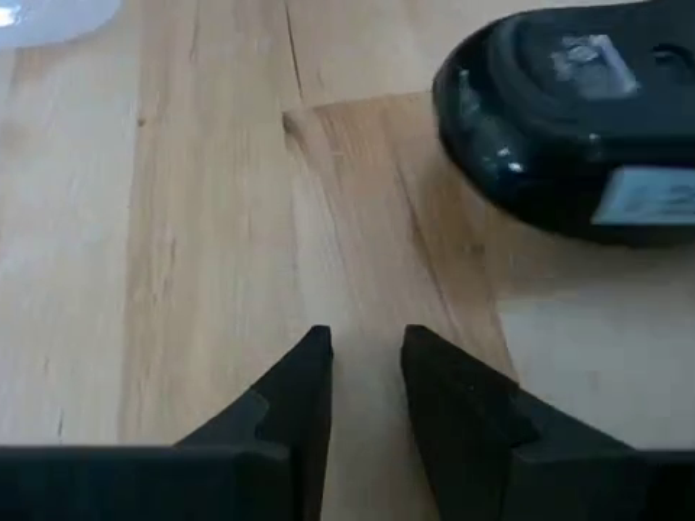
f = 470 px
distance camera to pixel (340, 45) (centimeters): 15.7
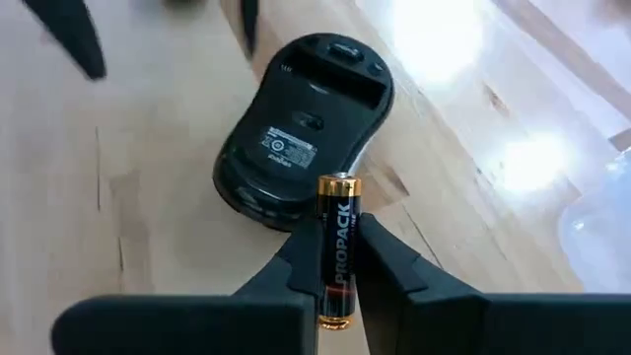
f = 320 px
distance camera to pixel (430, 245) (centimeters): 15.3
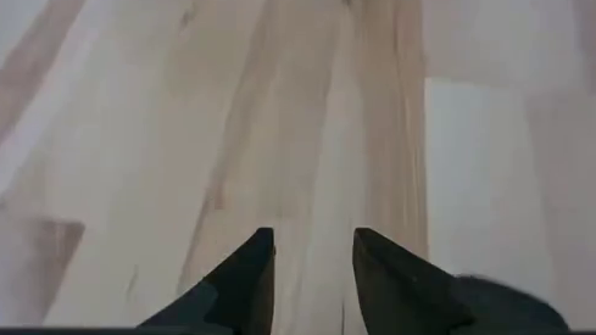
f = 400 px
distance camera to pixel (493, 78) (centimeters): 20.4
